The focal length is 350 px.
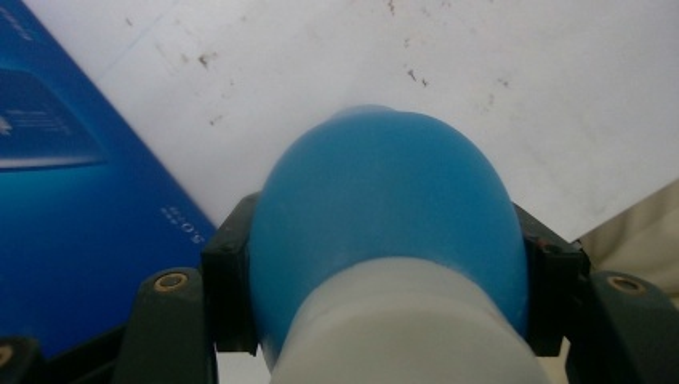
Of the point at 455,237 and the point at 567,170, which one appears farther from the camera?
the point at 567,170

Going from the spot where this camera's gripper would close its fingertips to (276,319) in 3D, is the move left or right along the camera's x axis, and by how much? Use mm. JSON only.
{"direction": "left", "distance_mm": 23}

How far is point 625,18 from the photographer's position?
22.3 cm

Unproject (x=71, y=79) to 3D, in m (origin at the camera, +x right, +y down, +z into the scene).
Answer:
(-0.174, -0.074, 0.223)

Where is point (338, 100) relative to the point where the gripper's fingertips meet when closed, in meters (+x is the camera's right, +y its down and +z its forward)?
(-0.010, -0.070, 0.121)

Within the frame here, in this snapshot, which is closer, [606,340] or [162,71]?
[606,340]

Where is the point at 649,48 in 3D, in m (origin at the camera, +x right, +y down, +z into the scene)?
(0.203, -0.095, 0.227)

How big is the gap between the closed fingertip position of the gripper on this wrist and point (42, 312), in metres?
0.125

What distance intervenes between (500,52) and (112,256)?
0.839ft

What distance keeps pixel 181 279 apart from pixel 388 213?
0.045m

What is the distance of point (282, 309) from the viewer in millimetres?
73

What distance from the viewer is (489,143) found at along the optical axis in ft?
0.792

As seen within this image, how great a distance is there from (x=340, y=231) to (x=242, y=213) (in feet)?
0.118

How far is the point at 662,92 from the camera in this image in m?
0.232

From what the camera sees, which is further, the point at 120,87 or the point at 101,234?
the point at 120,87

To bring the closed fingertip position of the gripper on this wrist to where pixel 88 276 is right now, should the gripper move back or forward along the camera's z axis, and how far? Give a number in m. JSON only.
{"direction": "forward", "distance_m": 0.038}

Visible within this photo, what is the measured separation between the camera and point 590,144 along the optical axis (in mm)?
240

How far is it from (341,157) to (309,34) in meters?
0.177

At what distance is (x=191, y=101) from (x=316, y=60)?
9.1 centimetres

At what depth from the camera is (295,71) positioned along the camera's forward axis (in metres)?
0.231

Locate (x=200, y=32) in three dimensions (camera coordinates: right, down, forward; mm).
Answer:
(-92, -106, 229)

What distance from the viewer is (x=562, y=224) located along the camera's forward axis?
0.253 m

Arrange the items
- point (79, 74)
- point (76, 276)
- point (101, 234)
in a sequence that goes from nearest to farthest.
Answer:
point (76, 276) → point (101, 234) → point (79, 74)

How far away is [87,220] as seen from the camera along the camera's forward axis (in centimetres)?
16.8

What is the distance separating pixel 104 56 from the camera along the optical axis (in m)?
0.236

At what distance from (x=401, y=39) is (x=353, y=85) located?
42 mm

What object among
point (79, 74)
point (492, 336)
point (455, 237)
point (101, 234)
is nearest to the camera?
point (492, 336)
